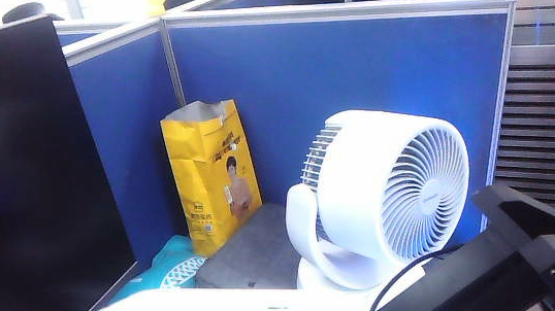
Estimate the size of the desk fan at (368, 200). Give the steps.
Actual size ≈ 24.1 cm
Edge pixels: (287, 197), (464, 205)
Apparent size = √((464 - 287)² + (205 - 197)²) = 177 px
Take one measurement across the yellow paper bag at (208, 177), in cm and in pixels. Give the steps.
Actual size ≈ 15.7 cm
Edge pixels: (176, 186), (252, 165)
Apparent size = √((252 - 176)² + (186 - 165)²) = 79 px
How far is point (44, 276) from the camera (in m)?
0.551
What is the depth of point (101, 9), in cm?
242.0
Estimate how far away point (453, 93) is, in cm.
74.4
